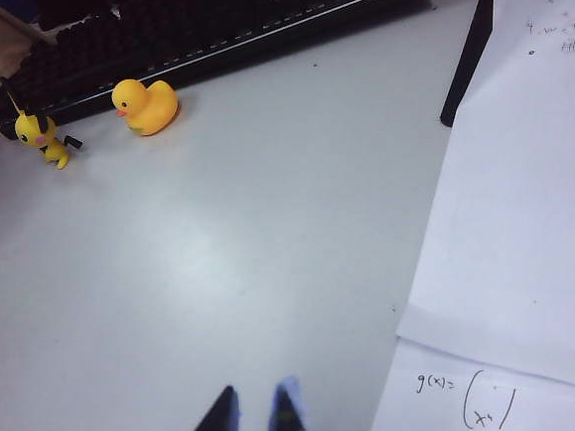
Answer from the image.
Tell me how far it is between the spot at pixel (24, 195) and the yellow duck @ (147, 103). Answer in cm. Best guess: 13.4 centimeters.
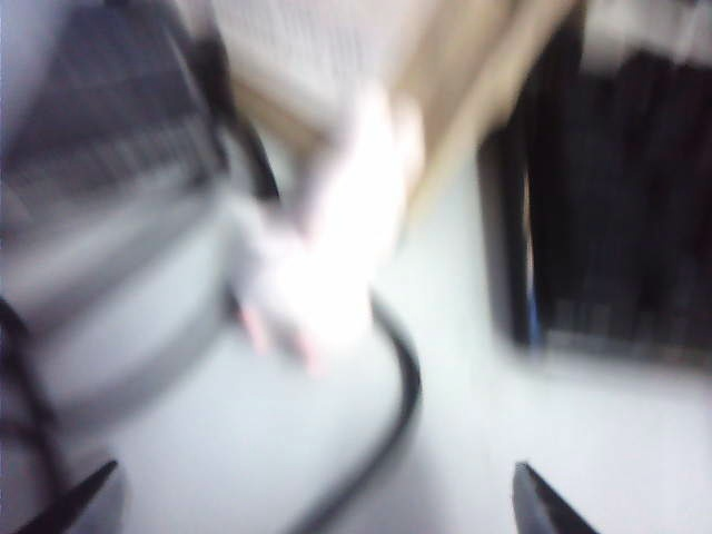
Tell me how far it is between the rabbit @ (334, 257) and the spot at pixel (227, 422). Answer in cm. Best guess: 4.8 centimeters.
